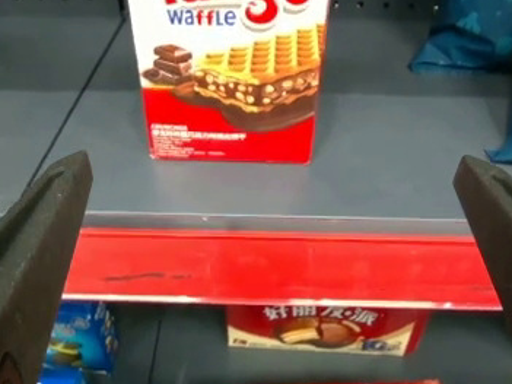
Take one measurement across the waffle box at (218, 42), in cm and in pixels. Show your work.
Actual span ~ 10.6 cm
Edge pixels: (134, 42), (324, 42)
Span in pixels = 324 - 134 = 190 px
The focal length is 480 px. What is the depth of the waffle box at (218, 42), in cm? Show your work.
Distance = focal length * actual span / span in pixels = 480 * 10.6 / 190 = 26.8 cm
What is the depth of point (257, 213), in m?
0.267
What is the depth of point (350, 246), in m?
0.258
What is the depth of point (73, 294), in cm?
27.3
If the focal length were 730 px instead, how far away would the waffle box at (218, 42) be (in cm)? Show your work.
Distance = focal length * actual span / span in pixels = 730 * 10.6 / 190 = 40.7 cm
